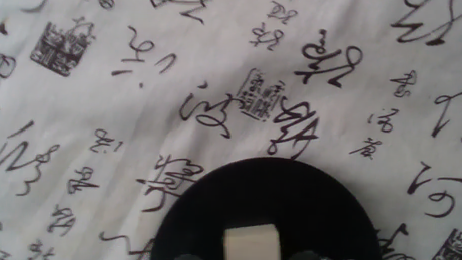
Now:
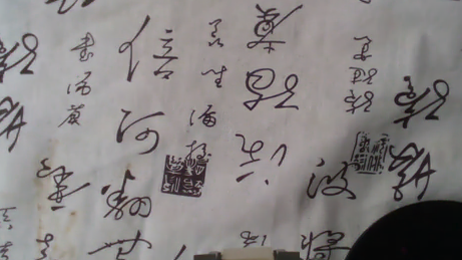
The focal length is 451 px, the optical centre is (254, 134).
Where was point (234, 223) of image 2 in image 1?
[92, 117]
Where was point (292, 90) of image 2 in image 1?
[204, 3]
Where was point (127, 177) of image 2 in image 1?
[0, 30]
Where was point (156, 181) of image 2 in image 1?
[29, 45]
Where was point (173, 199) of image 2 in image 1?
[39, 70]
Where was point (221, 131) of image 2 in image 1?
[115, 17]
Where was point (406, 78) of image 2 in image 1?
[321, 31]
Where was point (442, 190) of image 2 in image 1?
[317, 158]
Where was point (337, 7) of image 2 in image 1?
out of view
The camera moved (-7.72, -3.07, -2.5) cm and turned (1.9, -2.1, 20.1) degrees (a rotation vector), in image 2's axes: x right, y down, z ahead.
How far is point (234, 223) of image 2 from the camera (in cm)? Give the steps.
In image 1: (92, 117)
Lens distortion: small
With the camera's turn undone = (92, 117) rotated by (-1.9, 2.1, -20.1) degrees = (116, 185)
Shift in x = 116 - 234 = -118 px
Pixels from centre = 116 - 254 = -138 px
Depth = (focal length * move right - pixels from centre * move ahead) / shift = (451 * (-7.72) - (-138) * (-2.5)) / (-118) = (-3481.72 - 345) / (-118) = -3826.72 / (-118) = 32.4 cm
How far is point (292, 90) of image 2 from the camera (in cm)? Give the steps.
In image 1: (204, 3)
Lens distortion: small
With the camera's turn undone = (204, 3) rotated by (-1.9, 2.1, -20.1) degrees = (182, 41)
Shift in x = 182 - 292 = -110 px
Pixels from centre = 182 - 254 = -72 px
Depth = (focal length * move right - pixels from centre * move ahead) / shift = (451 * (-7.72) - (-72) * (-2.5)) / (-110) = (-3481.72 - 180) / (-110) = -3661.72 / (-110) = 33.3 cm
